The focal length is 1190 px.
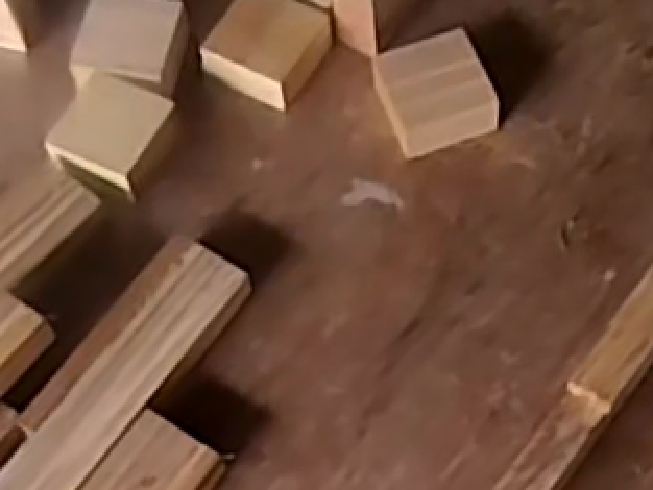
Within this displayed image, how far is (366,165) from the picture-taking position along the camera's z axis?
2.424 ft

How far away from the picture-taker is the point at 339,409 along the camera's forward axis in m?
0.666

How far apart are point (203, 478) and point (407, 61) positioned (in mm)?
285

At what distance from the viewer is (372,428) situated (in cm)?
65.9

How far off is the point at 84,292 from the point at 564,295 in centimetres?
28.1

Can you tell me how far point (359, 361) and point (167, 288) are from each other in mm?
118

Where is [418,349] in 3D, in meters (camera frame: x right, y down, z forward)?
(0.052, 0.060, 0.674)

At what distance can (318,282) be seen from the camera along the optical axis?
0.705 metres

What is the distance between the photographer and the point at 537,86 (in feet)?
2.477

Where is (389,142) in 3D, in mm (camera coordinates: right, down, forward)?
(39, -64, 745)

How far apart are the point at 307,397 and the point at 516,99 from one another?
0.236 m

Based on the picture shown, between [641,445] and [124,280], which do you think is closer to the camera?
[641,445]

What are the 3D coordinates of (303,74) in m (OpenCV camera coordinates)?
(-0.014, -0.108, 0.761)

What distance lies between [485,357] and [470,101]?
0.159m

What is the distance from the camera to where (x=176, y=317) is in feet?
2.217

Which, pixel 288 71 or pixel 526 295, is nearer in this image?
pixel 526 295

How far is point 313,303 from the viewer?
2.289 feet

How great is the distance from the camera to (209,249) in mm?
694

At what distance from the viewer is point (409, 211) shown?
2.356 ft

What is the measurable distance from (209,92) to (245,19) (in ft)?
0.170

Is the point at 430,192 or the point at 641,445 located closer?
the point at 641,445
